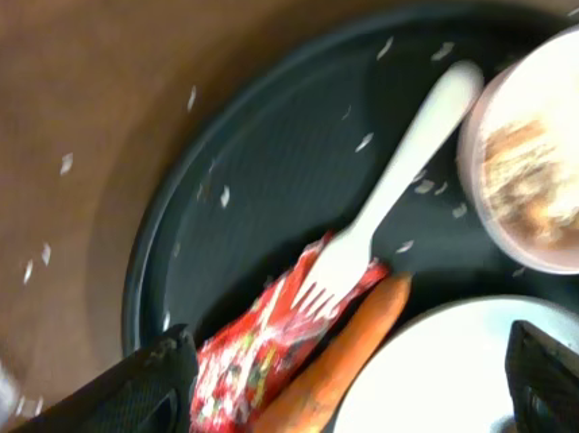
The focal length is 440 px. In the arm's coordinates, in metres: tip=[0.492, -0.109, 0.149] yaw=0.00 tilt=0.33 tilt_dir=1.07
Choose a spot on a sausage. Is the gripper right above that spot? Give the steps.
Sausage: at (347, 351)
Going straight down, the gripper lands at: (308, 206)
Error right in the image ≈ 0.019 m
Error up in the image ≈ -0.079 m
Image right, in the arm's axes = (cos(yaw), sin(yaw)) = (cos(0.00), sin(0.00)) = (1.000, 0.000)
Image up, in the arm's axes = (-sin(yaw), cos(yaw)) = (0.000, 1.000)
Move = error right × image right + error up × image up = 0.019 × (1.000, 0.000) + (-0.079) × (0.000, 1.000) = (0.019, -0.079) m
Target = tip + move = (0.492, -0.109) + (0.019, -0.079) = (0.511, -0.188) m
Distance to move = √(0.019² + (-0.079)²) = 0.081 m
Lined up (within 0.02 m)? 0.081 ≥ 0.02, so no
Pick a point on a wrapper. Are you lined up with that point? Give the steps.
Wrapper: at (265, 351)
Going straight down, the gripper lands at: (308, 206)
Error right in the image ≈ -0.026 m
Error up in the image ≈ -0.081 m
Image right, in the arm's axes = (cos(yaw), sin(yaw)) = (cos(0.00), sin(0.00)) = (1.000, 0.000)
Image up, in the arm's axes = (-sin(yaw), cos(yaw)) = (0.000, 1.000)
Move = error right × image right + error up × image up = -0.026 × (1.000, 0.000) + (-0.081) × (0.000, 1.000) = (-0.026, -0.081) m
Target = tip + move = (0.492, -0.109) + (-0.026, -0.081) = (0.466, -0.190) m
Distance to move = √((-0.026)² + (-0.081)²) = 0.085 m
Lined up (within 0.02 m)? 0.085 ≥ 0.02, so no
